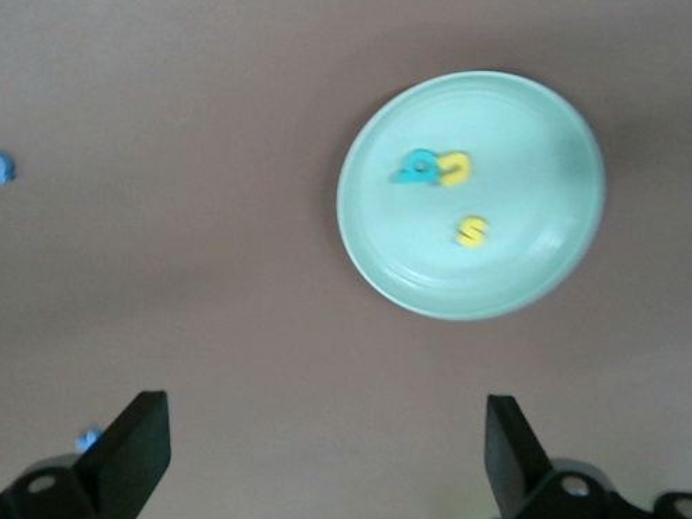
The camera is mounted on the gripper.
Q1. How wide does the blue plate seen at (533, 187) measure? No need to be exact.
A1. 201 millimeters.

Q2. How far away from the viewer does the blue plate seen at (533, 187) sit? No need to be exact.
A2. 422 millimeters.

